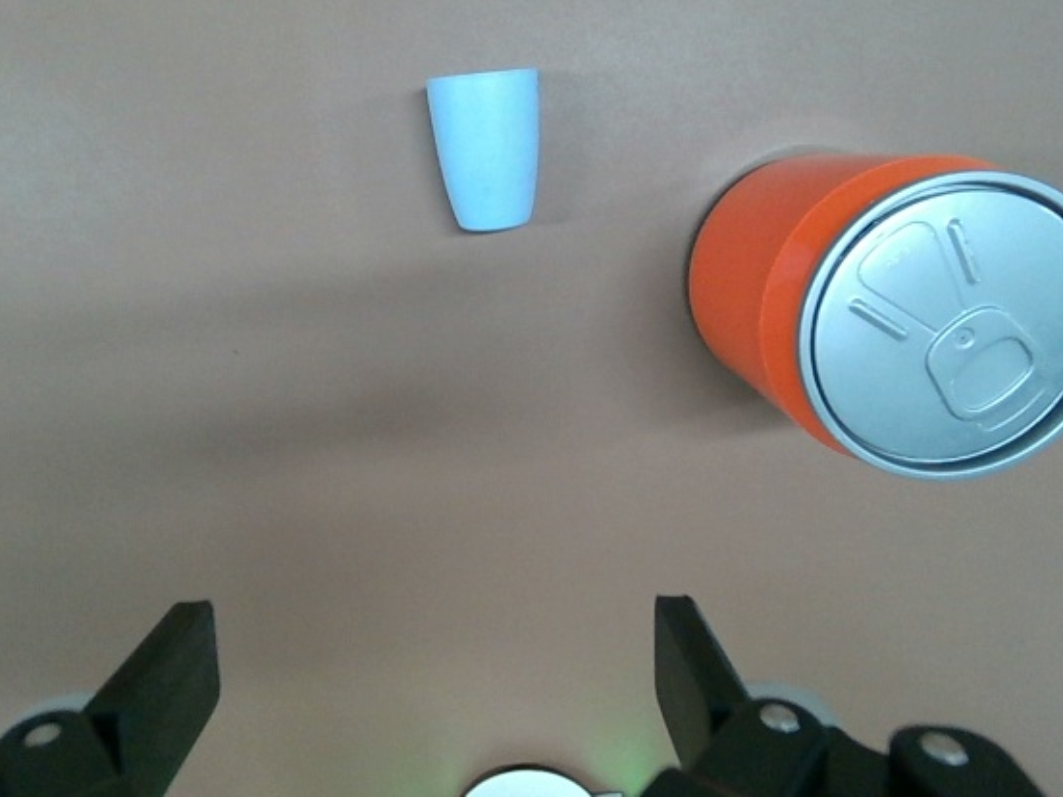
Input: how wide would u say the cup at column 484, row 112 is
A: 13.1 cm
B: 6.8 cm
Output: B
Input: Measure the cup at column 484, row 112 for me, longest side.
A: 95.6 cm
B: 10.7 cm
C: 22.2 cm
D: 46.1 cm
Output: B
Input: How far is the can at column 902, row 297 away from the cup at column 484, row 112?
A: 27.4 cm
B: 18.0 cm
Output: A
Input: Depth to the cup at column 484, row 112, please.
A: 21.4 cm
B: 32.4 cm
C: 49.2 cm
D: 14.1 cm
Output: C
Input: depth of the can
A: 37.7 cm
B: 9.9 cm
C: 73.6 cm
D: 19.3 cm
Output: A
